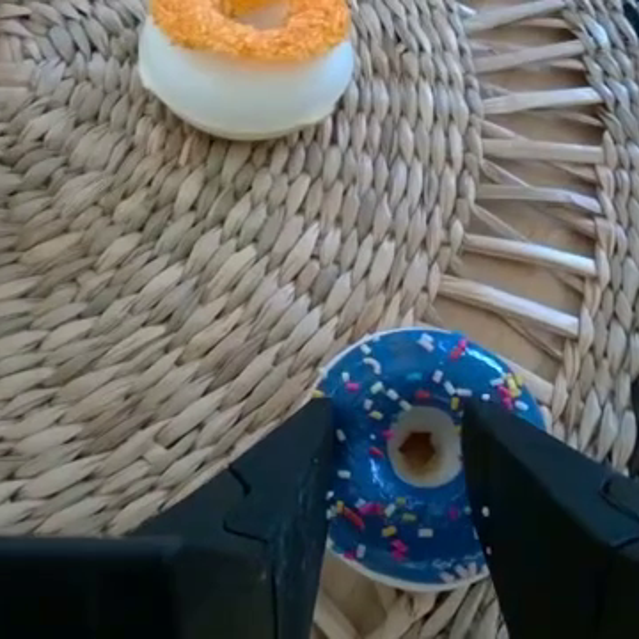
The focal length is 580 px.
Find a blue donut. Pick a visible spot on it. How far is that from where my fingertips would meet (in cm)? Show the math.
Where the fingertips would meet: pixel (381, 424), depth ≈ 11.0 cm
Blue donut: pixel (396, 382), depth ≈ 11.4 cm
Ahead = object depth - fingertip depth = 11.4 - 11.0 = 0.4 cm
Right of the fingertips ≈ 0.3 cm
Down from the fingertips ≈ -0.7 cm
Distance = √(ahead² + right² + down²) = √(0.4² + 0.3² + (-0.7)²) = 0.9 cm
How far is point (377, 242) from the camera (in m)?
0.154
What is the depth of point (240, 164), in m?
0.153
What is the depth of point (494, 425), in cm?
9.1
